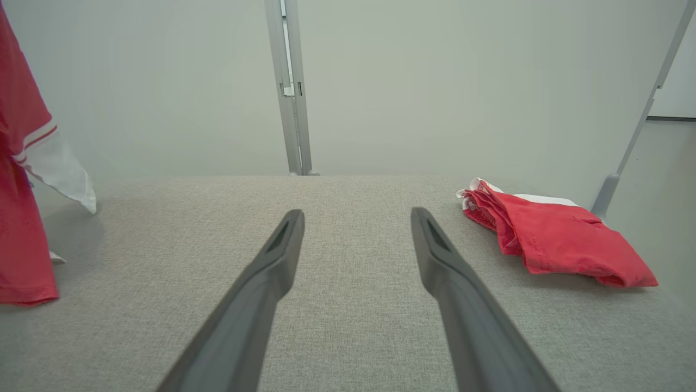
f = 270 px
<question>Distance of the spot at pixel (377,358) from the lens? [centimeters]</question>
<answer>21.0</answer>
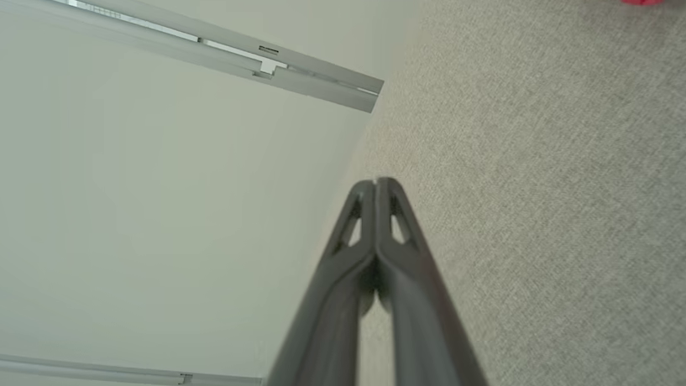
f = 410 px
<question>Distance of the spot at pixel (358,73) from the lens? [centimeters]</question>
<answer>79.3</answer>
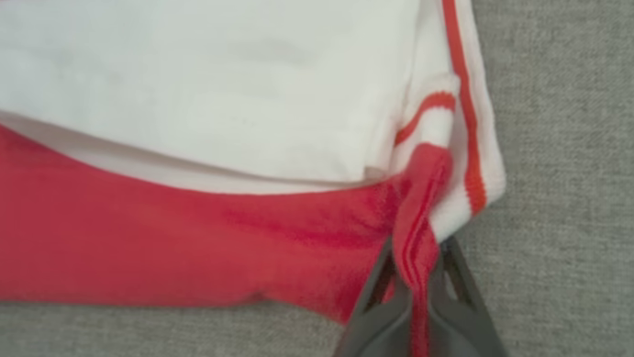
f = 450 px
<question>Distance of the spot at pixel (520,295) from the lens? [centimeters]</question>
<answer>9.6</answer>
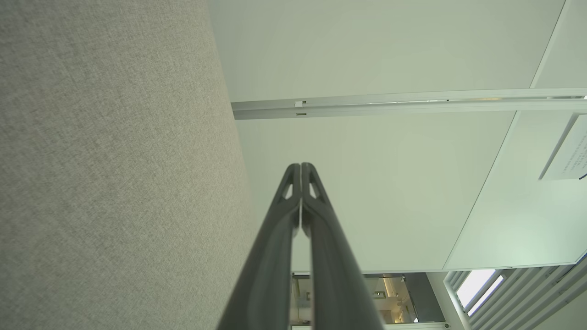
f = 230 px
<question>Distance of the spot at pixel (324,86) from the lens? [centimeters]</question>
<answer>71.1</answer>
